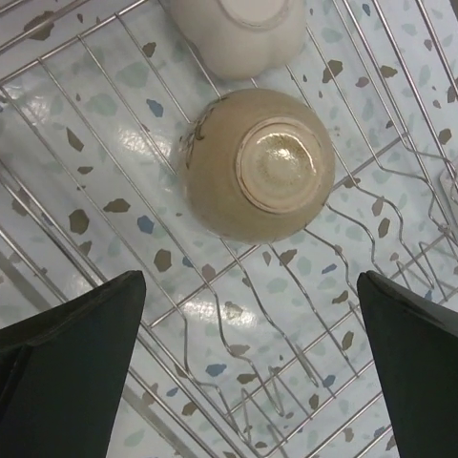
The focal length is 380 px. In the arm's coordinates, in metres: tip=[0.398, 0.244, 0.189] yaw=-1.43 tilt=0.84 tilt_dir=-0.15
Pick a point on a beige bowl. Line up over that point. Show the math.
Beige bowl: at (257, 156)
Going straight down, the gripper lands at: (188, 239)
Gap right in the image ≈ 0.029 m
Gap up in the image ≈ 0.059 m
Image right, in the arm's axes = (cos(yaw), sin(yaw)) = (cos(-1.43), sin(-1.43)) = (0.140, -0.990)
Image up, in the arm's axes = (-sin(yaw), cos(yaw)) = (0.990, 0.140)
Move = gap right × image right + gap up × image up = 0.029 × (0.140, -0.990) + 0.059 × (0.990, 0.140) = (0.062, -0.020) m
Goal = tip + move = (0.398, 0.244) + (0.062, -0.020) = (0.460, 0.224) m
Length of the move = √(0.062² + (-0.020)²) = 0.065 m
Lined up already (within 0.02 m)? 0.065 ≥ 0.02, so no
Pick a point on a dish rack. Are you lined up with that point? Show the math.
Dish rack: at (252, 364)
Going straight down, the gripper lands at: (188, 239)
Gap right in the image ≈ 0.059 m
Gap up in the image ≈ -0.119 m
Image right, in the arm's axes = (cos(yaw), sin(yaw)) = (cos(-1.43), sin(-1.43)) = (0.140, -0.990)
Image up, in the arm's axes = (-sin(yaw), cos(yaw)) = (0.990, 0.140)
Move = gap right × image right + gap up × image up = 0.059 × (0.140, -0.990) + (-0.119) × (0.990, 0.140) = (-0.110, -0.075) m
Goal = tip + move = (0.398, 0.244) + (-0.110, -0.075) = (0.288, 0.169) m
Length of the move = √((-0.110)² + (-0.075)²) = 0.133 m
Lined up (within 0.02 m)? 0.133 ≥ 0.02, so no
